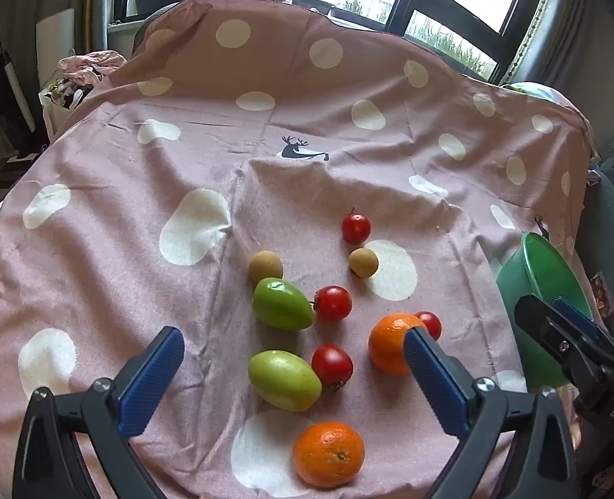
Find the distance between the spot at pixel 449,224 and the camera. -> 11.5 in
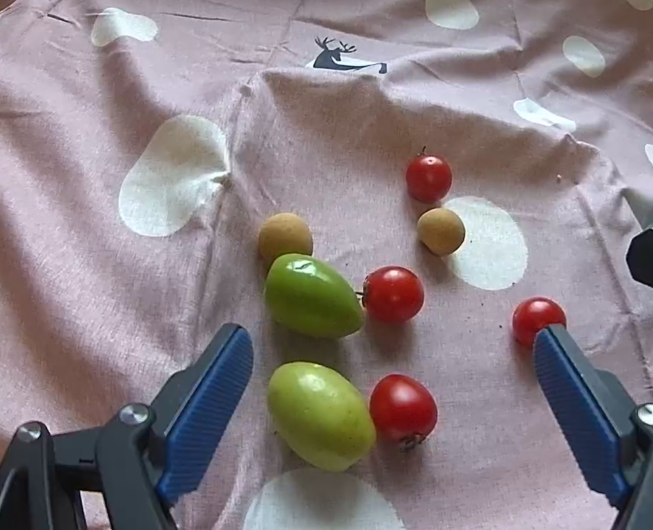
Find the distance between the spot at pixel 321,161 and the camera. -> 9.6 in
